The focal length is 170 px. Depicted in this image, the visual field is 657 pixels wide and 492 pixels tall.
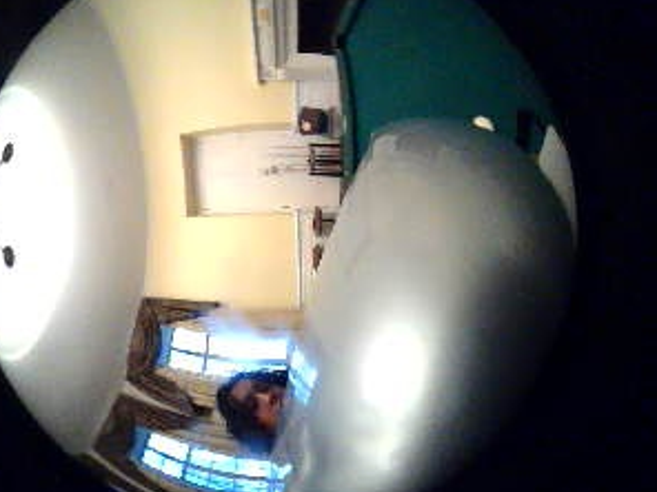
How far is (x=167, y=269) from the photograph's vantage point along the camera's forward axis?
7.122 feet

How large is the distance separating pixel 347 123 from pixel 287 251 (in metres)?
2.202

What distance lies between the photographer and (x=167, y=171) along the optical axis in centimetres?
195.7

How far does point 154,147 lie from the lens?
167.0cm

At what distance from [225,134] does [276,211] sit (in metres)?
1.762

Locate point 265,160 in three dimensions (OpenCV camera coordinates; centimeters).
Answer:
(-103.5, -148.5, 259.2)

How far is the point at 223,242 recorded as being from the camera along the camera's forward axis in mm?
2471

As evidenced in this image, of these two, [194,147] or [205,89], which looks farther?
[194,147]

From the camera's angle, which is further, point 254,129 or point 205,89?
point 254,129

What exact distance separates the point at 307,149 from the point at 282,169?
0.551 m

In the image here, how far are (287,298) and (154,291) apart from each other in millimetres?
2526

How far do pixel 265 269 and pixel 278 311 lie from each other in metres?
0.696

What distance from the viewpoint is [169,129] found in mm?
1623

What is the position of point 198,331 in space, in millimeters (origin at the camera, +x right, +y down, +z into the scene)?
(-1863, 1394, 1979)

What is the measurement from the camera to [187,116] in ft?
5.327

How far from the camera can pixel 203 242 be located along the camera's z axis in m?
2.382

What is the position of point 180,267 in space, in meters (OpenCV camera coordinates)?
(-2.487, 0.442, 2.247)

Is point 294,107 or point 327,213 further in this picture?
point 327,213

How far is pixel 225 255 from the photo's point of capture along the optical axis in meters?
2.465

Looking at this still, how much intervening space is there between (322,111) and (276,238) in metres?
2.091

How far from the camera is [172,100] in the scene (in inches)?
52.15
